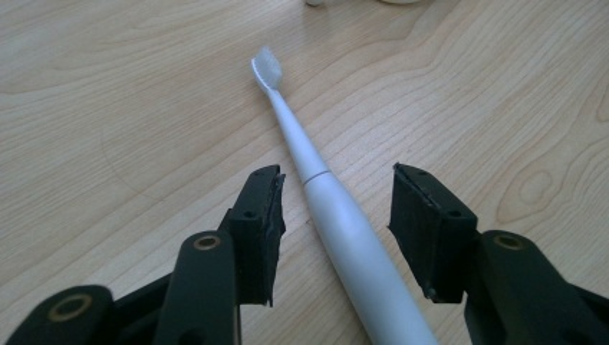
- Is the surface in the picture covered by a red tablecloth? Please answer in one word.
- No
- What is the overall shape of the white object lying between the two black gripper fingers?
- Long, slender and tapered
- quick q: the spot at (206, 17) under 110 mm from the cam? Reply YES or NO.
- NO.
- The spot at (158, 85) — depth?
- Maybe 185 mm.
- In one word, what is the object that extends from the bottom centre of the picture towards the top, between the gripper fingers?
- Toothbrush
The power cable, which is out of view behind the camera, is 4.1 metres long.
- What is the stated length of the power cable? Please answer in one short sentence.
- The power cable is 4.1 metres long.
